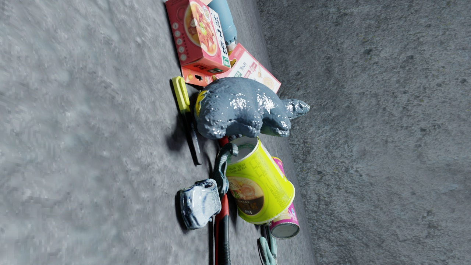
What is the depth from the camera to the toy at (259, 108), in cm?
55.6
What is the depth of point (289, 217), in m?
0.81
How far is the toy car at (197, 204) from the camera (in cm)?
41.5
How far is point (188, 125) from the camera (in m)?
0.45
